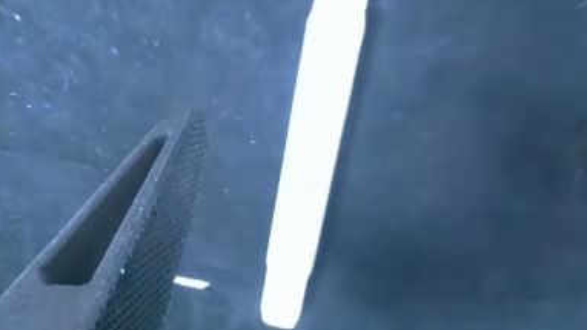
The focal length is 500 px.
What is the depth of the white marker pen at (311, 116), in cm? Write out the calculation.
True size ~ 1.8 cm
Edges: (291, 113), (344, 123)
Size in pixels = sqrt((344 - 291)**2 + (123 - 113)**2) = 54 px
Distance from the camera = focal length * true size / size in pixels = 500 * 1.8 / 54 = 16.7 cm
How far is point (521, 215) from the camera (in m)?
0.18
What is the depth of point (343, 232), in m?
0.19
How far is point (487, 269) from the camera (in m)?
0.19
